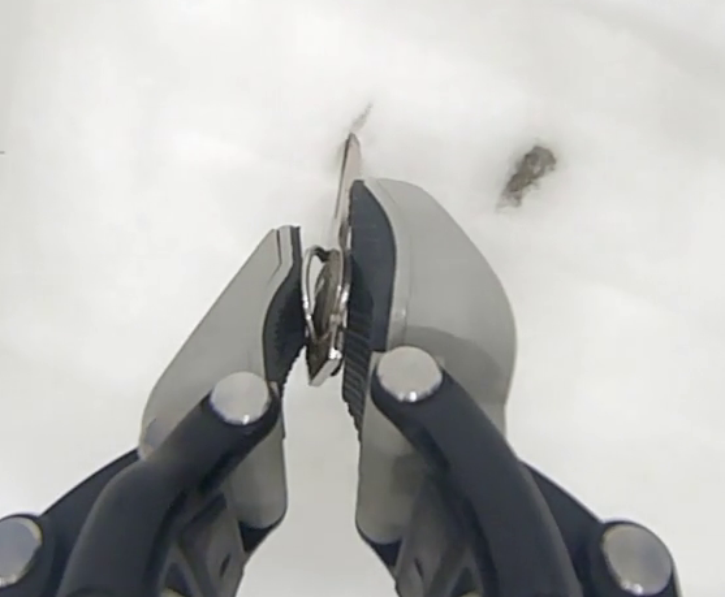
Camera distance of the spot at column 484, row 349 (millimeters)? The spot at column 484, row 349 sits about 90 millimeters away.
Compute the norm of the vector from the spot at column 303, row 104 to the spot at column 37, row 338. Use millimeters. Just about 116 millimeters.
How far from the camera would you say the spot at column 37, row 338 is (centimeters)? It's roughly 19.2 centimeters from the lens.
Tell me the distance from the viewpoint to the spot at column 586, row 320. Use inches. I'd say 6.2 inches.
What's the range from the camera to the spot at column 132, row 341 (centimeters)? Around 18.0 centimeters.
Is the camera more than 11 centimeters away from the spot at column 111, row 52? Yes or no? Yes.
